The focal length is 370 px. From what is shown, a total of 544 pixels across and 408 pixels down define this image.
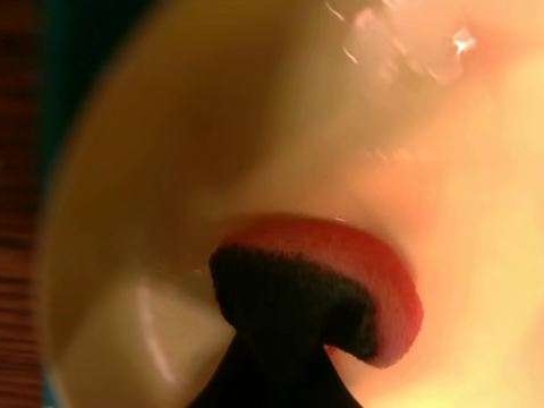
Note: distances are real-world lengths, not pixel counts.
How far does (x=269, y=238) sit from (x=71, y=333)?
58mm

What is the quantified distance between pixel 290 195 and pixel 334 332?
35 millimetres

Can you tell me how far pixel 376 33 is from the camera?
2.55 inches

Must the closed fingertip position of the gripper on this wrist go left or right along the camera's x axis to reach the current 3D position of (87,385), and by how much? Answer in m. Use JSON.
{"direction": "left", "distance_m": 0.051}

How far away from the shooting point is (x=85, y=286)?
0.290ft

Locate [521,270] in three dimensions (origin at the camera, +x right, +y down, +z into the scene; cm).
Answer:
(6.0, 1.6, 8.7)

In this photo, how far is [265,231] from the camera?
0.082 m

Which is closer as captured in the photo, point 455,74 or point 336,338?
point 455,74

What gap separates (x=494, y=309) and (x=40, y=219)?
0.112m

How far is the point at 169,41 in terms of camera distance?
65 millimetres

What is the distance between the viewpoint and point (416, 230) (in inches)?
3.28

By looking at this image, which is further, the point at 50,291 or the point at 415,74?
the point at 50,291

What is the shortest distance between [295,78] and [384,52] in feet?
0.055

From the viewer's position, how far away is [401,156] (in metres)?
0.075

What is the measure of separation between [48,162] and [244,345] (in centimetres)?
5.5

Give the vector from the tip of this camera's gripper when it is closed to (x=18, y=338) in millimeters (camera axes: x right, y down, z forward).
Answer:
(-69, 3, 4)

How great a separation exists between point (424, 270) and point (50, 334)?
0.316ft

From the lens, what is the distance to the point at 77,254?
0.085 metres

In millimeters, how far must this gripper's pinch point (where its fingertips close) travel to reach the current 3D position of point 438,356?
47

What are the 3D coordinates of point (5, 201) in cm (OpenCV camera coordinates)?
(-5.9, -0.1, 8.1)

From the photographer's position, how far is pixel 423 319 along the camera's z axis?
9.4 centimetres

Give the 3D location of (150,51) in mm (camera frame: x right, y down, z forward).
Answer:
(-22, -27, 66)

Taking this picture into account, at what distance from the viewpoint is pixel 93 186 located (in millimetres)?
77
